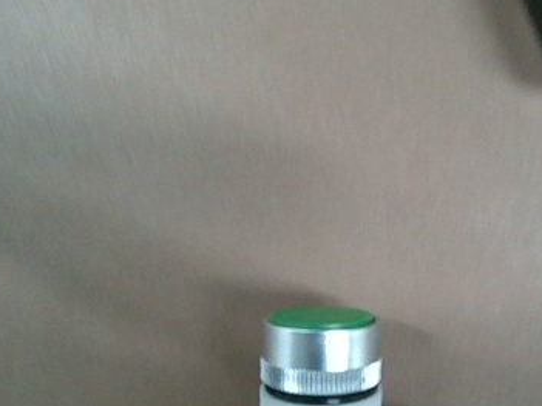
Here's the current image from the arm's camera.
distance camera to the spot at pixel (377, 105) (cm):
15.4
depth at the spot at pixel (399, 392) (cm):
15.3
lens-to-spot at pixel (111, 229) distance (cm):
16.3
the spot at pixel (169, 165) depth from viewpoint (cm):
16.1
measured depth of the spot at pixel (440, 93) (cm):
15.2
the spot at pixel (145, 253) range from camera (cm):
16.2
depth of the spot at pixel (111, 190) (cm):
16.3
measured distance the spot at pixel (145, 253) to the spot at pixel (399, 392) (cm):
7.6
